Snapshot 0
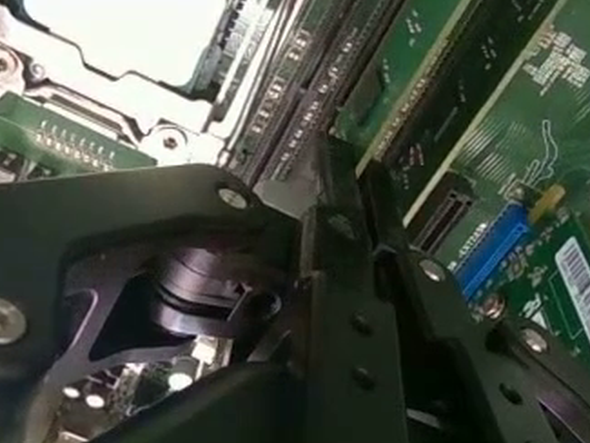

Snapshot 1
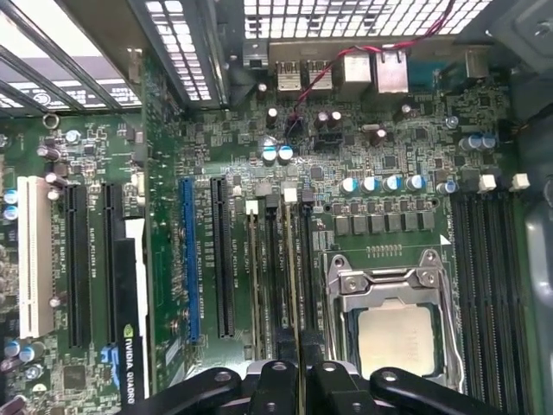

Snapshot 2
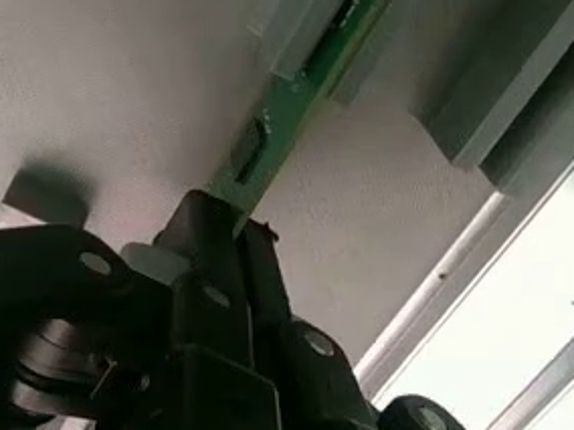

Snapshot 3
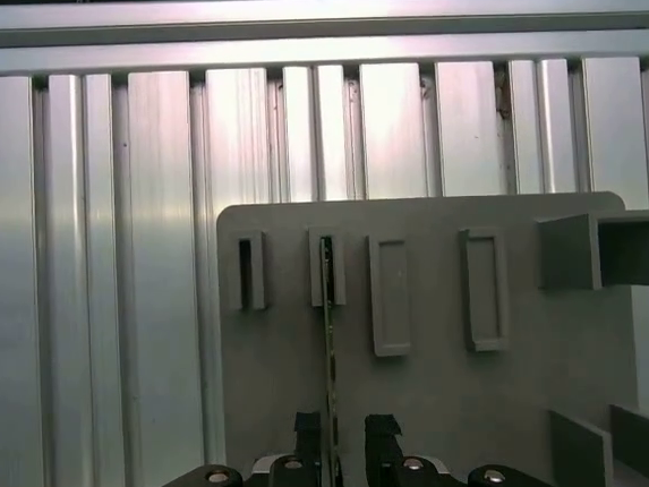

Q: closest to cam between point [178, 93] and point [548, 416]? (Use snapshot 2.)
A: point [178, 93]
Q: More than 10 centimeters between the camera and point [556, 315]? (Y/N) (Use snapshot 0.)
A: Y.
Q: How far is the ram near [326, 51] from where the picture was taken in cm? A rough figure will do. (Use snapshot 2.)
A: 14
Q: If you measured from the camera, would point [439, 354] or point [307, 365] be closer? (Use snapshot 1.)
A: point [307, 365]
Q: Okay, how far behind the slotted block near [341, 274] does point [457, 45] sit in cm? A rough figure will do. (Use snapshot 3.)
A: 4
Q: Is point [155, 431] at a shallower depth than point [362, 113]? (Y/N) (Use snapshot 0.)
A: Y.
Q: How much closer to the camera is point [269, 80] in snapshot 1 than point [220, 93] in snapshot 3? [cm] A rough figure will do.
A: 3
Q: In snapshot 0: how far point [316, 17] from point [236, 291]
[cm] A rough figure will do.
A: 8
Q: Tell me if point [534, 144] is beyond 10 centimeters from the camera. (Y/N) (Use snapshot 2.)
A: Y.
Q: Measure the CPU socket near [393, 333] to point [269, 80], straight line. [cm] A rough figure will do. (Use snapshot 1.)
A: 16
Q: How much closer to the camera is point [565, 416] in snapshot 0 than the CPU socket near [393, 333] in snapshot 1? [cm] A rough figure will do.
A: 8
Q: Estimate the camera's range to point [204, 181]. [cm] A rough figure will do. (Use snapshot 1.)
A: 20
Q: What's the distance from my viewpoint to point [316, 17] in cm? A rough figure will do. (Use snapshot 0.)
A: 17
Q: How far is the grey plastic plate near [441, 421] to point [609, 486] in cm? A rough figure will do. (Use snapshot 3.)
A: 7
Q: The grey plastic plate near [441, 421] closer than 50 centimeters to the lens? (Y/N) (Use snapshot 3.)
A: Y.
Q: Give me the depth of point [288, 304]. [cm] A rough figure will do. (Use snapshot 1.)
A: 19
